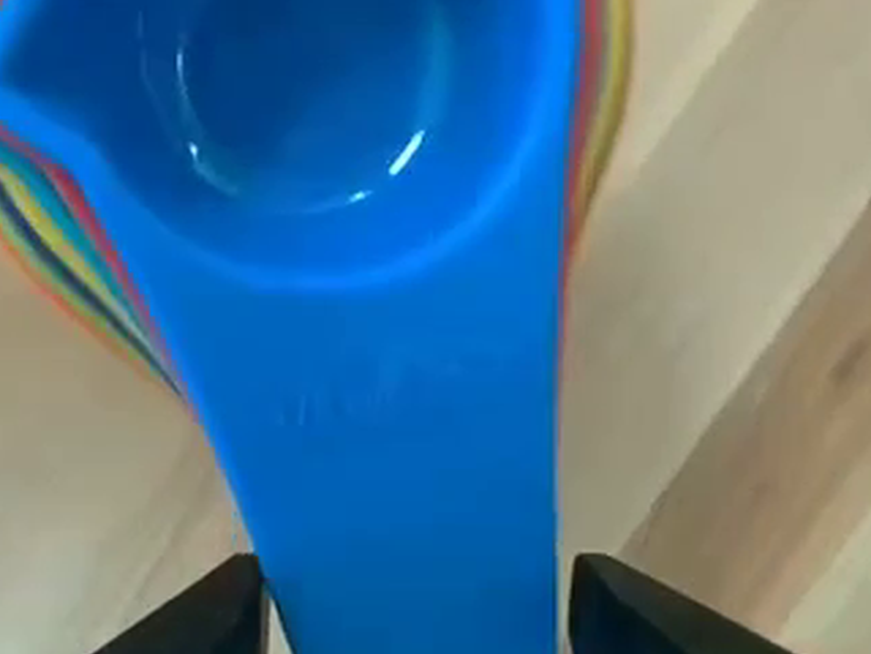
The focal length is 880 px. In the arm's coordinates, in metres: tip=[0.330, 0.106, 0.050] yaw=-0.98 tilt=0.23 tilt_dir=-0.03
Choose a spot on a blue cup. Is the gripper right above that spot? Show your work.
Blue cup: pixel (347, 192)
Spot straight below the gripper: (433, 598)
Gap right in the picture: about -0.011 m
Gap up in the picture: about 0.048 m
Picture right, in the arm's axes = (cos(yaw), sin(yaw)) = (cos(-0.98), sin(-0.98)) = (0.557, -0.830)
Picture up, in the arm's axes = (-sin(yaw), cos(yaw)) = (0.830, 0.557)
Move = gap right * picture right + gap up * picture up = -0.011 * (0.557, -0.830) + 0.048 * (0.830, 0.557) = (0.034, 0.036) m
Goal = tip + move = (0.330, 0.106) + (0.034, 0.036) = (0.364, 0.142) m
Length of the move = sqrt(0.034^2 + 0.036^2) = 0.050 m
Lined up (within 0.02 m)? 0.050 >= 0.02, so no
